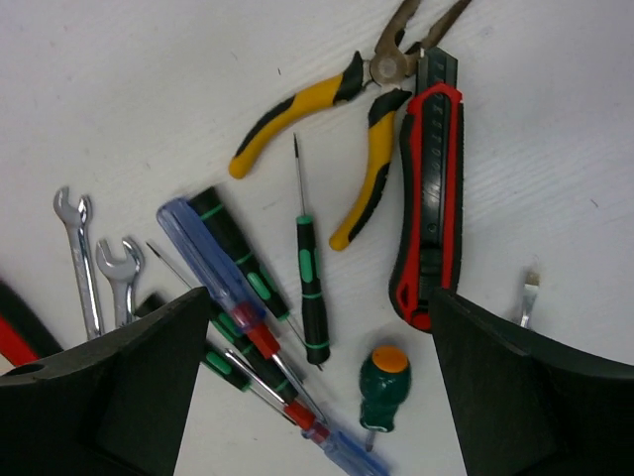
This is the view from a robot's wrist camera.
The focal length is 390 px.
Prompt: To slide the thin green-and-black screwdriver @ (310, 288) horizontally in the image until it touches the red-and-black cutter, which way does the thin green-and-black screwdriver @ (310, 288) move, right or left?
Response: right

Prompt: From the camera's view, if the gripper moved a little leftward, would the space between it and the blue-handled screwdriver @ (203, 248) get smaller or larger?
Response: smaller

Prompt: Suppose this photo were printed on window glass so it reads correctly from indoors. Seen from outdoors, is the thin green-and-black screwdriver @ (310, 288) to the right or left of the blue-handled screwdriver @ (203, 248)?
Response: left

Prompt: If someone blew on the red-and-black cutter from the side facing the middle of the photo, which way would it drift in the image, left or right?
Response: right

